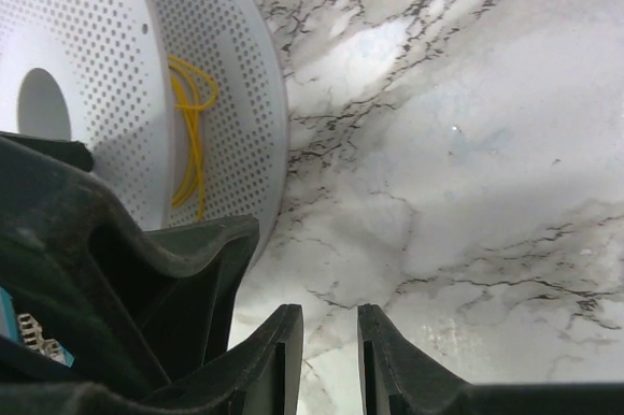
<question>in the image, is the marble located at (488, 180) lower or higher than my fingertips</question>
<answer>Higher.</answer>
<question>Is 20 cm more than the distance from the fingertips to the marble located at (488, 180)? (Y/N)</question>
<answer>Y.</answer>
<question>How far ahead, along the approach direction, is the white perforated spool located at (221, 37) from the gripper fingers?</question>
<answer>0.145 m.</answer>
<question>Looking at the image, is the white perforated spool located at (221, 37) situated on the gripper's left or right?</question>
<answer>Left.</answer>
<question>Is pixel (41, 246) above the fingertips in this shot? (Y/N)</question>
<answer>Y.</answer>
